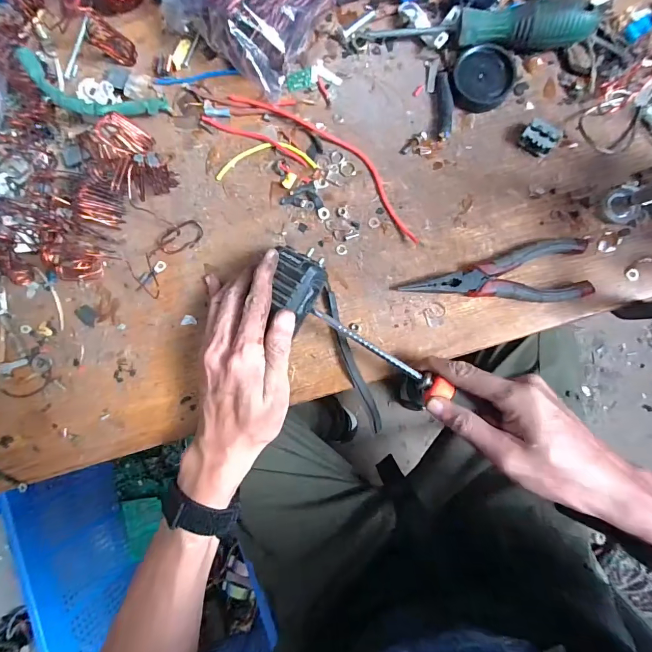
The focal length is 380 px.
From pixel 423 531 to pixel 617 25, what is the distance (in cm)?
54.1

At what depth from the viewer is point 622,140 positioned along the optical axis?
32.7 cm

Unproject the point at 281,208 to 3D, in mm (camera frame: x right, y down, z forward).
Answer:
(-42, -109, 350)

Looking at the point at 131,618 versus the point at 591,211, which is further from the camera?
the point at 591,211

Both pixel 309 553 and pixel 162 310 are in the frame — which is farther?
pixel 309 553

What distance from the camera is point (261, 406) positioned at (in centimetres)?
28.6

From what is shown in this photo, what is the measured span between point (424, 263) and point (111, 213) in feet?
0.97

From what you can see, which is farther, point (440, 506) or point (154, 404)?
point (440, 506)

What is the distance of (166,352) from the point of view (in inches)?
14.02

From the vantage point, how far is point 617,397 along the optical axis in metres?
0.96

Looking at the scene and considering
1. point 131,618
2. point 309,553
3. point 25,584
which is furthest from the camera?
point 25,584

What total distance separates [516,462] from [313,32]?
0.41 m

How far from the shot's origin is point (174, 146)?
36.0 cm

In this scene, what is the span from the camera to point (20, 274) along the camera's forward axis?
0.33 metres

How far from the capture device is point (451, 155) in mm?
339

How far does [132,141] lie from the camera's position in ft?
1.13

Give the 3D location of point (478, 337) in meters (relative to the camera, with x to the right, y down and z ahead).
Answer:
(0.134, 0.011, 0.330)

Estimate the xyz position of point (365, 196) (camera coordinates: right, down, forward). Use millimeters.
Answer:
(37, -119, 346)

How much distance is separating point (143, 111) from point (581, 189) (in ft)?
1.31

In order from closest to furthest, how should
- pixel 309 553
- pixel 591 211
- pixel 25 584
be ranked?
pixel 591 211 → pixel 309 553 → pixel 25 584

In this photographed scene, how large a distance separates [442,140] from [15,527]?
3.231 ft

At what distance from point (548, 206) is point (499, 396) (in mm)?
182

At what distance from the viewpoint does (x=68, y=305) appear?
1.197ft
